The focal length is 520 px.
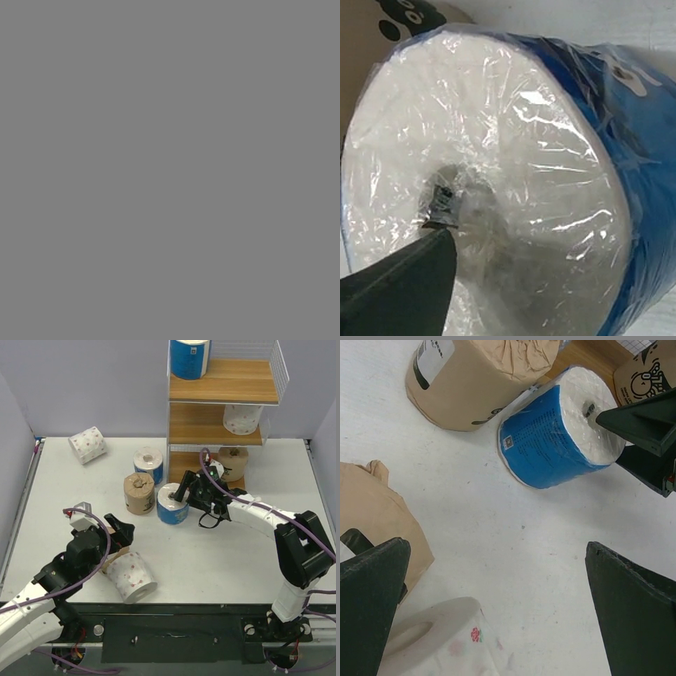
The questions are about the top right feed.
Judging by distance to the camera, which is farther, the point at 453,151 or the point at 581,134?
the point at 453,151

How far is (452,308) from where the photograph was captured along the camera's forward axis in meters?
0.160

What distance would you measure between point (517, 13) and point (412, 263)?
17.4cm

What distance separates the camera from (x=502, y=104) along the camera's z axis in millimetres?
139

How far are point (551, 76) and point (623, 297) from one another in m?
0.059

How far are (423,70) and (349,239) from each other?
0.225ft

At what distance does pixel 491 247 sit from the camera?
0.482 ft

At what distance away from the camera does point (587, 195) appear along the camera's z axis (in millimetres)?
125

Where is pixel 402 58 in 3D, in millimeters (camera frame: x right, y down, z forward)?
(-30, -32, 160)

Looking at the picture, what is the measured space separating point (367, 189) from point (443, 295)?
0.053 metres

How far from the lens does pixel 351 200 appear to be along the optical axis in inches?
7.24

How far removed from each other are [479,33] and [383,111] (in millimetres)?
44

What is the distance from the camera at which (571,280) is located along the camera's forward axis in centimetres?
13.1

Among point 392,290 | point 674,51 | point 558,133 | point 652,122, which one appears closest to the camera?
point 392,290

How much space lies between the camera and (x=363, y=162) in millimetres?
177

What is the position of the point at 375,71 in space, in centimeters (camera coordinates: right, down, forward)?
(-4.0, -3.0, 16.9)

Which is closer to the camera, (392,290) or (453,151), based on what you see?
(392,290)

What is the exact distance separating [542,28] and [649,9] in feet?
0.186

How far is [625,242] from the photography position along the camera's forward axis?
0.401 feet

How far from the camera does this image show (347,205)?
18.6 centimetres

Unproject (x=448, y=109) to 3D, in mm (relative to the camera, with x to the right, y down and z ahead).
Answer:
(-16, -17, 151)

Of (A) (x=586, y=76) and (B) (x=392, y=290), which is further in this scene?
(A) (x=586, y=76)

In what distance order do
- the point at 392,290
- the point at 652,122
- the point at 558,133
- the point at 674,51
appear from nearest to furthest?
the point at 392,290
the point at 558,133
the point at 652,122
the point at 674,51
